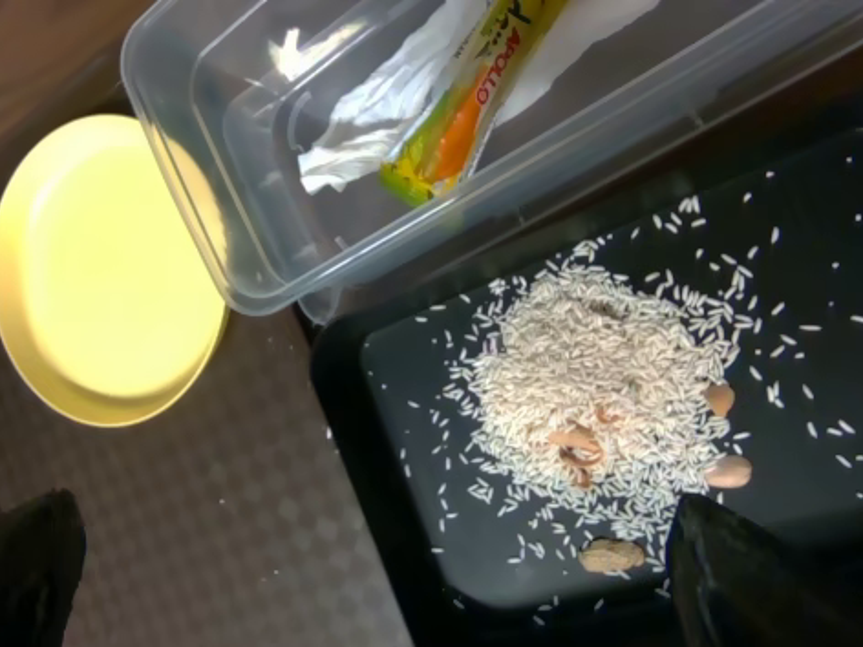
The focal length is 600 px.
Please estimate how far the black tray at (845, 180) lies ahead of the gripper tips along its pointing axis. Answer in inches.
6.6 inches forward.
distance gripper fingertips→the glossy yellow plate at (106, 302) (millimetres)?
Estimated at 327 millimetres.
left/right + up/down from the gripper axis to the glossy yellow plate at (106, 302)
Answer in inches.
The gripper should go 6.5 inches left and 2.8 inches down.
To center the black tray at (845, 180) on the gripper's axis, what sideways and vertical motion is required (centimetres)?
The alignment correction needed for the black tray at (845, 180) in the end effector's frame is 18.9 centimetres right and 2.7 centimetres up.
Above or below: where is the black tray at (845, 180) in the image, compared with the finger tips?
The black tray at (845, 180) appears above the finger tips in the image.
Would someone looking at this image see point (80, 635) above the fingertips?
No.
